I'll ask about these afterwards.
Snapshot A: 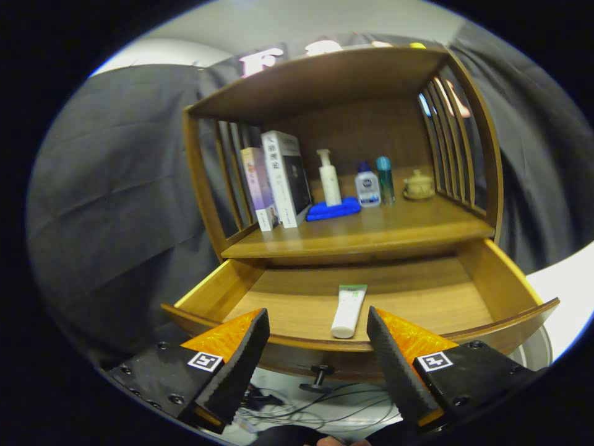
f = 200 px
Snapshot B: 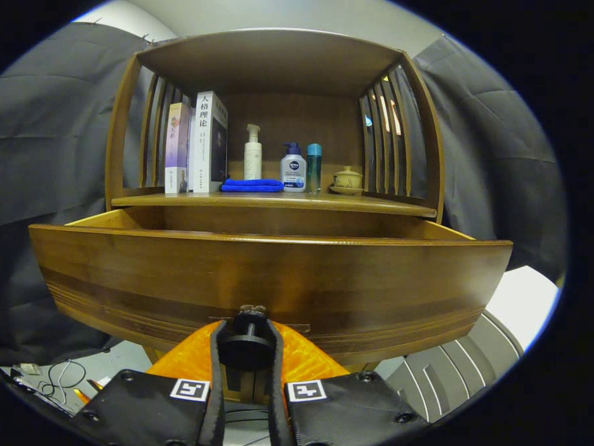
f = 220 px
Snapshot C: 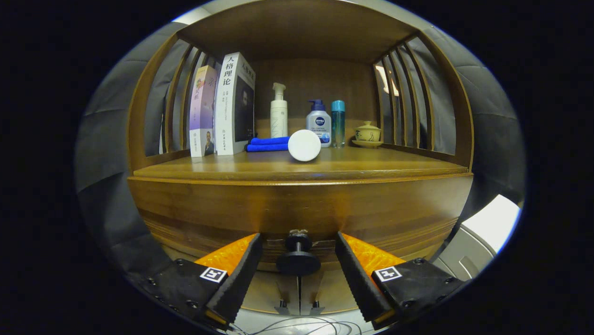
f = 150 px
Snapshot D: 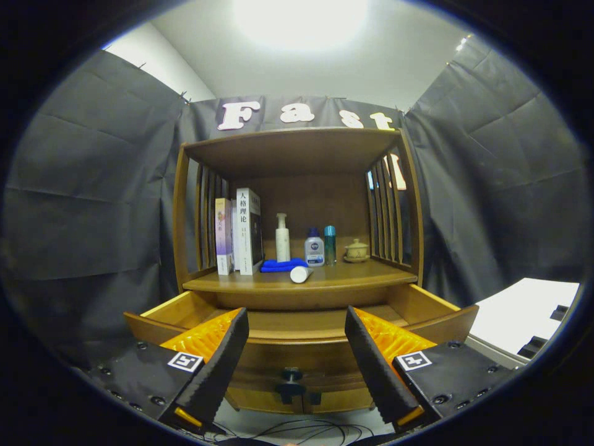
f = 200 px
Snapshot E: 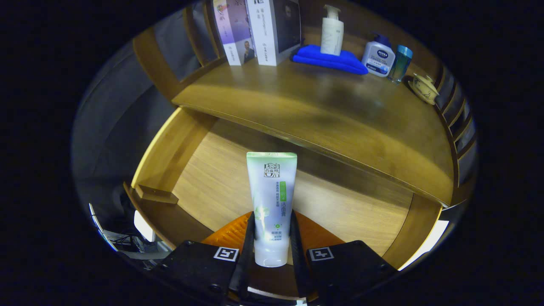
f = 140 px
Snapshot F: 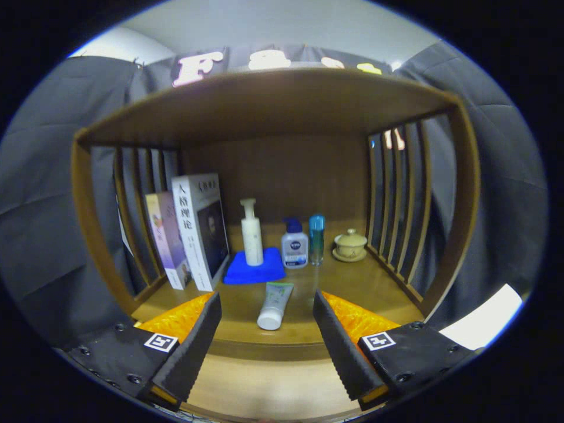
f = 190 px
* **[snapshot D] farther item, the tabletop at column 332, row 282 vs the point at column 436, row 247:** The point at column 436, row 247
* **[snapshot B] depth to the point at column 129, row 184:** 27.1 in
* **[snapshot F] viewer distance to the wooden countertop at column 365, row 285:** 13.6 in
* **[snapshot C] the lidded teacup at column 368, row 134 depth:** 14.4 in
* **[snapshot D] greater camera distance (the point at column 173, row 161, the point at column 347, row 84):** The point at column 347, row 84
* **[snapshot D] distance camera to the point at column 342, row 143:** 18.8 in
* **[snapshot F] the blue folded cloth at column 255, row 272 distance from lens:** 15.7 in
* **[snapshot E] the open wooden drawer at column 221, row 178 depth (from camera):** 9.4 in
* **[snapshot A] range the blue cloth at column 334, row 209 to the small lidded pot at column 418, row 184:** 9.4 in
